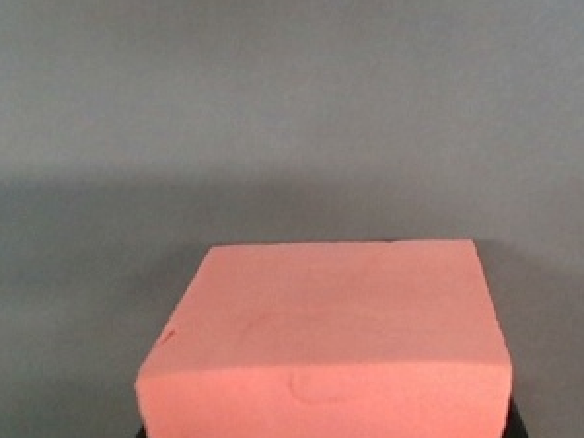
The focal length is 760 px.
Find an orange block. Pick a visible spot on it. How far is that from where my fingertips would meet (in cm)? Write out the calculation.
Where the fingertips would meet: at (340, 409), depth: about 16.4 cm
Orange block: at (322, 386), depth: about 12.5 cm
Forward = object depth - fingertip depth = 12.5 - 16.4 = -3.9 cm
Right of the fingertips: about 0.0 cm
Down from the fingertips: about -1.8 cm
Distance = sqrt(forward^2 + right^2 + down^2) = sqrt((-3.9)^2 + 0.0^2 + (-1.8)^2) = 4.3 cm
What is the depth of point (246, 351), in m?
0.13
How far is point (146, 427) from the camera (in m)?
0.12
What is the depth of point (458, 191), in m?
0.19
